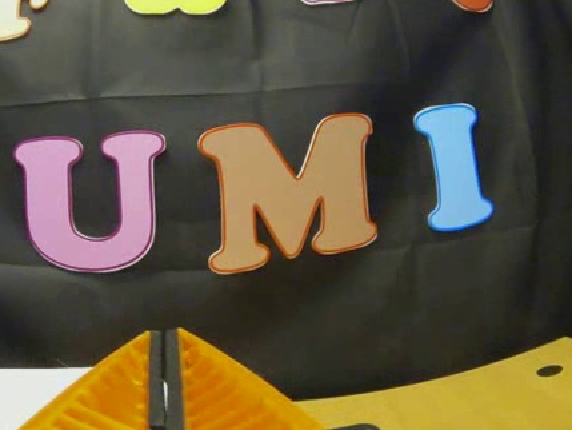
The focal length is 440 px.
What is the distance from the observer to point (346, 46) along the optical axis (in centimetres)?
76.3

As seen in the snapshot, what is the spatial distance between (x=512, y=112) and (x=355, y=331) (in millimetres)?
579

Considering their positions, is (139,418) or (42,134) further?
(42,134)

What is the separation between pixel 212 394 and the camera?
4.46 inches

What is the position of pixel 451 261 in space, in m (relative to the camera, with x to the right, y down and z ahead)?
(0.325, 0.114, 0.780)

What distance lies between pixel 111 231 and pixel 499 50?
915 millimetres

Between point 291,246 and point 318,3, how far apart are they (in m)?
0.545

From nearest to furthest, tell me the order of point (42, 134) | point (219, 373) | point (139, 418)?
point (139, 418) < point (219, 373) < point (42, 134)

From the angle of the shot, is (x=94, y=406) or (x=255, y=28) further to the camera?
(x=255, y=28)

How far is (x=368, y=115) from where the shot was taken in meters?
0.762

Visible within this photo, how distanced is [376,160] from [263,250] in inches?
10.81

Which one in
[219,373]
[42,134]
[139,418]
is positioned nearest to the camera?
[139,418]

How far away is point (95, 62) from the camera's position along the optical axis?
2.284 feet

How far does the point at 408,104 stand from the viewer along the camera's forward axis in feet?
2.537

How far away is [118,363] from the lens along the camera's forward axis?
0.123m

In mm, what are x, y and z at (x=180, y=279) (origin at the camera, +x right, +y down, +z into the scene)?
(-179, 134, 729)

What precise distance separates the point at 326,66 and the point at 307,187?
26.3 centimetres

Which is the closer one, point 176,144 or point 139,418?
point 139,418

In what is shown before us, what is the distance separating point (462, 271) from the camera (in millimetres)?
782

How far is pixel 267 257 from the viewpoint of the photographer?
749 millimetres

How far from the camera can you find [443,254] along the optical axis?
0.780 metres

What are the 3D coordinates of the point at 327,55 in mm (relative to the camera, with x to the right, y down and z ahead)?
(93, -338, 760)

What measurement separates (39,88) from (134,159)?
0.260 metres
